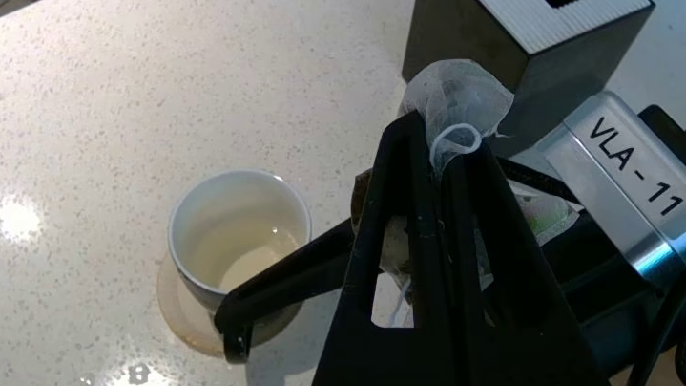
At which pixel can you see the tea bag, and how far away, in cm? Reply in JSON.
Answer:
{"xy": [456, 98], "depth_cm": 11.1}

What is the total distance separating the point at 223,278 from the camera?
44.9 centimetres

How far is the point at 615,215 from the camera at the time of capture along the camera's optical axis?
0.607ft

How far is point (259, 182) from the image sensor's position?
1.390 feet

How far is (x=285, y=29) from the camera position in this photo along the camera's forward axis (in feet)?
2.029

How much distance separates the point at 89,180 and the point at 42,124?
0.073 m

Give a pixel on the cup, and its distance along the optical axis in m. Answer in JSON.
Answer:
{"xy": [238, 236], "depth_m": 0.446}

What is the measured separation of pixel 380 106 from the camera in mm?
575

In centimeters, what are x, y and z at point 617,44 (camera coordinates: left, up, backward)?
(-21.9, 11.9, -47.9)

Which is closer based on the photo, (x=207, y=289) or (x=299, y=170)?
(x=207, y=289)

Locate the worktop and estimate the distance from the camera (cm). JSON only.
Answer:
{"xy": [53, 131], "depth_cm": 54.0}

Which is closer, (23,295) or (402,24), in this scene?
(23,295)

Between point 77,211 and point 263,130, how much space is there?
0.540 feet

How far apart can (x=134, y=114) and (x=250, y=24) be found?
0.487ft

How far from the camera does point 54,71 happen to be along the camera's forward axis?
0.573 metres

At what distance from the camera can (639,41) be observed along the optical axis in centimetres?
65.1

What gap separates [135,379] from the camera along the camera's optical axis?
0.442 metres

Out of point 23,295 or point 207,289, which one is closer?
point 207,289

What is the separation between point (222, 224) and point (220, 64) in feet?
0.704

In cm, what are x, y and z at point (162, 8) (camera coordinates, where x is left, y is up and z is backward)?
(18.1, 18.6, -62.3)
